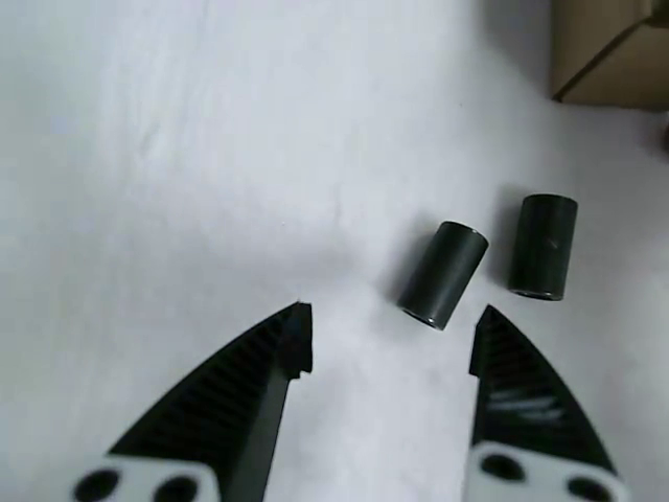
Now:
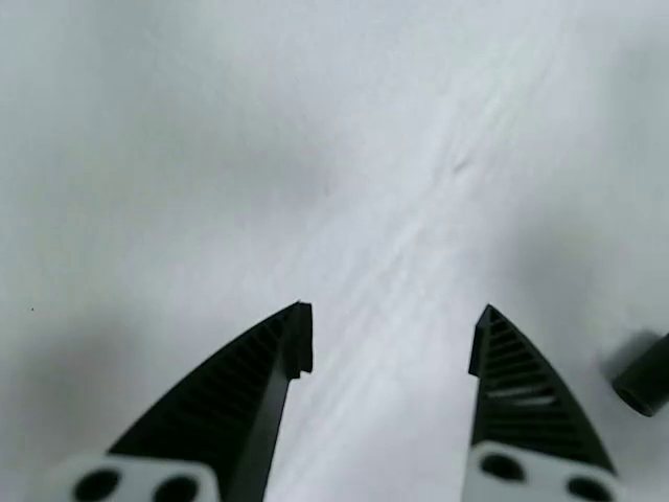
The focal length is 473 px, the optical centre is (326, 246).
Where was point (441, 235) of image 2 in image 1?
[155, 210]
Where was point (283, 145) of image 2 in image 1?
out of view
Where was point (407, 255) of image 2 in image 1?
[124, 248]
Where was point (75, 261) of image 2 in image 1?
out of view
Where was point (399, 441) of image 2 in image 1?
hidden
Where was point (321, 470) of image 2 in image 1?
out of view
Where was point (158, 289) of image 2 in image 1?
out of view
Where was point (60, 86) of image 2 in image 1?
out of view
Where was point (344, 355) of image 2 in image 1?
[92, 394]
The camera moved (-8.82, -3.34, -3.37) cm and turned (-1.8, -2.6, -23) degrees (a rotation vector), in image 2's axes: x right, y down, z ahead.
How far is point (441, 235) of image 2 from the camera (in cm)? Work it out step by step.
Match in image 1: (155, 210)
Lens distortion: small
Without the rotation = (155, 210) rotated by (1.8, 2.6, 23) degrees = (208, 137)
Disparity in x = 208 - 441 = -233 px
Pixels from centre = 208 - 326 = -118 px
Depth = (focal length × move right - pixels from centre × move ahead) / disparity = (473 × (-8.82) - (-118) × (-3.37)) / (-233) = (-4171.86 - 397.66) / (-233) = -4569.52 / (-233) = 19.6 cm
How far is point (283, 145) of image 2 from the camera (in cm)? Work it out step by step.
Match in image 1: out of view, so can't triangulate
Depth by eye ≈ 19.8 cm
